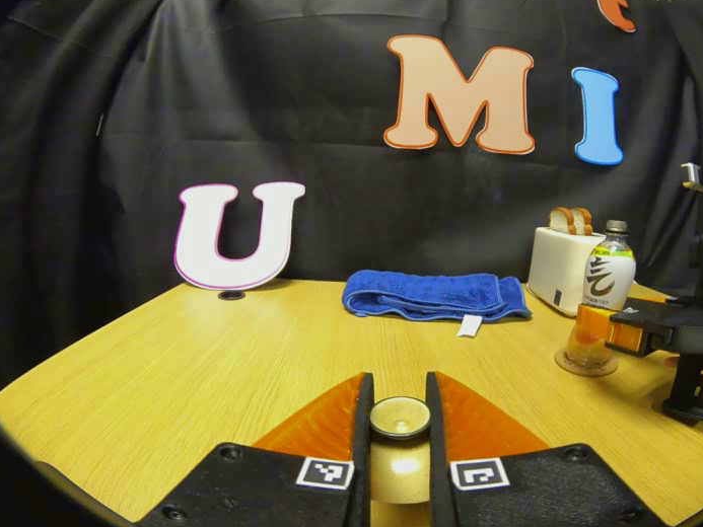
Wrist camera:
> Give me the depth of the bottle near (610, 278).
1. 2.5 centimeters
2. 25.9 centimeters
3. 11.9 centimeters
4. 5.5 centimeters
2
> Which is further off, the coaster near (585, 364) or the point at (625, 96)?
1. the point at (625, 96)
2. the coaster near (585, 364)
1
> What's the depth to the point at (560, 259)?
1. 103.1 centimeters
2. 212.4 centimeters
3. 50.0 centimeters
3
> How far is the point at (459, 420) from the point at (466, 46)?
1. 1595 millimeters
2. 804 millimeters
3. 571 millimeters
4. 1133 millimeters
2
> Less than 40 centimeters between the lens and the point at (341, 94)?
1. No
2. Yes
1
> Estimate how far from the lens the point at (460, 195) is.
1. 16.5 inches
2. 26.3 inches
2
